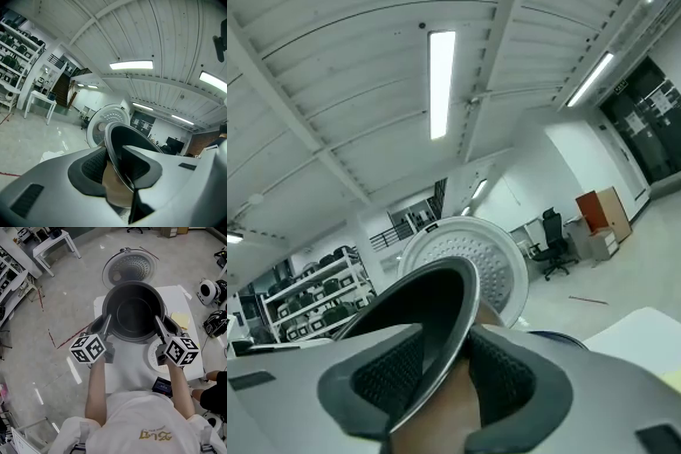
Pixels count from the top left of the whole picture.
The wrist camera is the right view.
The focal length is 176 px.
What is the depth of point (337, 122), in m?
1.500
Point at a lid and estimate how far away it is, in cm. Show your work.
Location: (474, 245)
Edge pixels: (413, 236), (528, 287)
Size in the image = √((528 - 413)² + (287 - 236)²) = 126 px
Real size ≈ 25.9 cm
Distance = focal length × real size / size in the image = 176 × 25.9 / 126 = 36.2 cm
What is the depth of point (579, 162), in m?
2.600
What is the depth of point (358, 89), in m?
1.294
